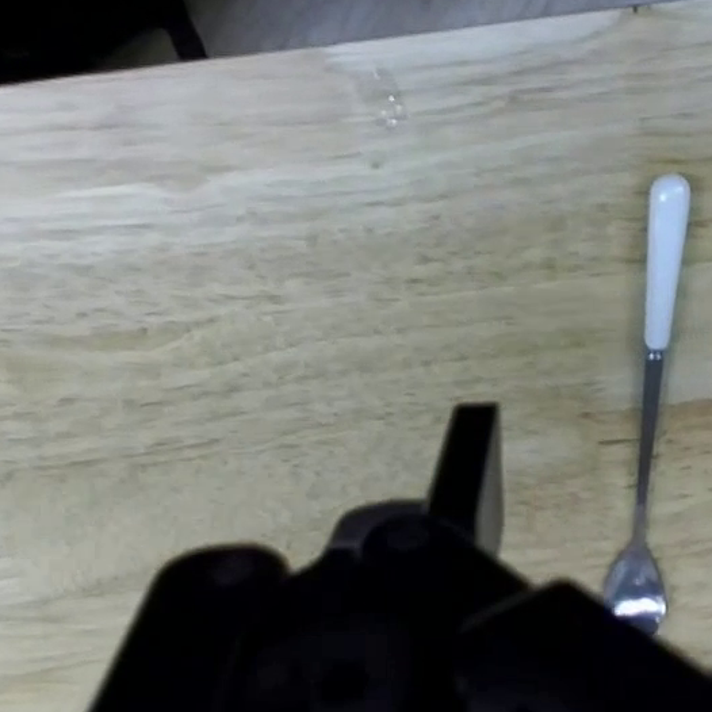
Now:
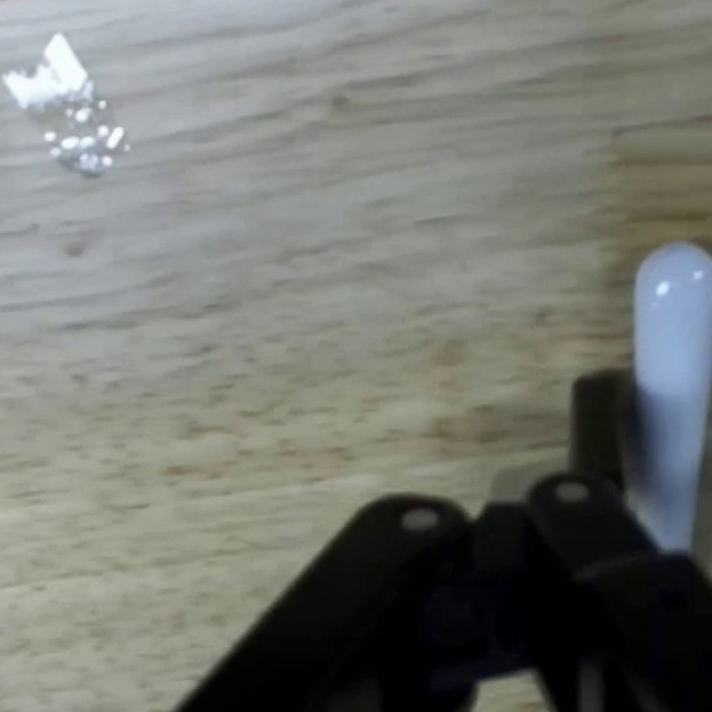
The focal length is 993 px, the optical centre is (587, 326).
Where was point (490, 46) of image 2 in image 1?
[586, 76]
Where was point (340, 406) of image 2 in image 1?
[499, 250]
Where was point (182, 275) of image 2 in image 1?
[427, 180]
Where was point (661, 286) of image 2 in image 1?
[662, 196]
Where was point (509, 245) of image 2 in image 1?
[588, 172]
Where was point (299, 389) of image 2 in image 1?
[479, 240]
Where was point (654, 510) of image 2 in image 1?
[652, 306]
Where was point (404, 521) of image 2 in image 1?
on the gripper
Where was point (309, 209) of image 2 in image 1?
[493, 150]
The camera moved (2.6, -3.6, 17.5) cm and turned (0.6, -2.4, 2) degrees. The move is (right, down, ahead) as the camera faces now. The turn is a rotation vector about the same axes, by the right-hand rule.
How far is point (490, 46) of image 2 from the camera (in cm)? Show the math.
Match in image 1: (586, 76)
Lens distortion: small
With the camera's turn undone = (586, 76) rotated by (-0.6, 2.4, -2) degrees = (619, 86)
Parallax in x = 619 - 490 = 129 px
Pixels from centre = 619 - 587 = 32 px
Depth = (focal length * move right - pixels from centre * move ahead) / parallax = (993 * 2.6 - 32 * 17.5) / 129 = (2581.8 - 560) / 129 = 2021.8 / 129 = 15.7 cm
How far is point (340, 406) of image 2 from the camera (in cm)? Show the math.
Match in image 1: (499, 250)
Lens distortion: small
With the camera's turn undone = (499, 250) rotated by (-0.6, 2.4, -2) degrees = (538, 263)
Parallax in x = 538 - 340 = 198 px
Pixels from centre = 538 - 587 = -49 px
Depth = (focal length * move right - pixels from centre * move ahead) / parallax = (993 * 2.6 - (-49) * 17.5) / 198 = (2581.8 - (-857.5)) / 198 = 3439.3 / 198 = 17.4 cm
